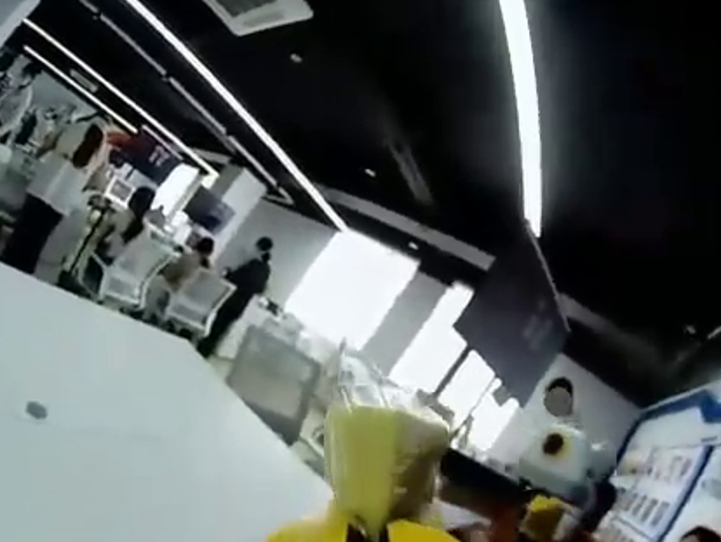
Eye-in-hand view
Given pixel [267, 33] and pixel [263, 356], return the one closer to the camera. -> pixel [263, 356]
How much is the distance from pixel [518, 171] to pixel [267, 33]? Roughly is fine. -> 240 cm
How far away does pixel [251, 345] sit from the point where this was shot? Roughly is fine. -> 145 cm
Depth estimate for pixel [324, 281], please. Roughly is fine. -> 527 cm
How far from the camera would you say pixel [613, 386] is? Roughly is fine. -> 329 cm
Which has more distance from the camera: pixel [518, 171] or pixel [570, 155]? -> pixel [518, 171]
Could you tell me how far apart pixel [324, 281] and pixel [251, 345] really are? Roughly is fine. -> 383 cm
